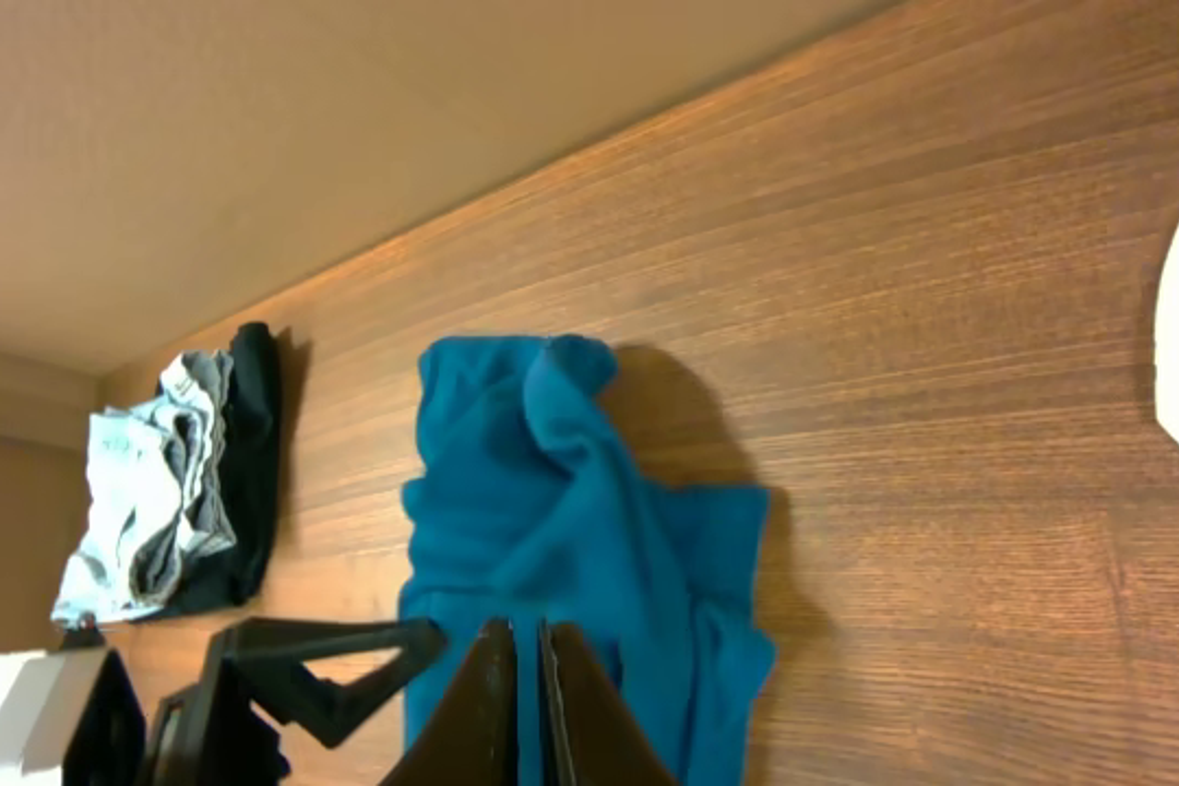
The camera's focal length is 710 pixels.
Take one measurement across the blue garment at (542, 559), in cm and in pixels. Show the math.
True size ≈ 20.0 cm
Endpoints: (412, 558), (754, 562)
Size in the image = √((754 − 412)² + (562 − 558)²) = 342 px
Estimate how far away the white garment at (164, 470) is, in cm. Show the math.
True size ≈ 24.0 cm
Endpoints: (136, 616), (187, 353)
Size in the image = √((187 − 136)² + (616 − 353)²) = 268 px
Depth = focal length × true size / size in the image = 710 × 24.0 / 268 = 63.6 cm
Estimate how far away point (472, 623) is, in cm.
39.6
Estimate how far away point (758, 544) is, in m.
0.361
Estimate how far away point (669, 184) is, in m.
0.461
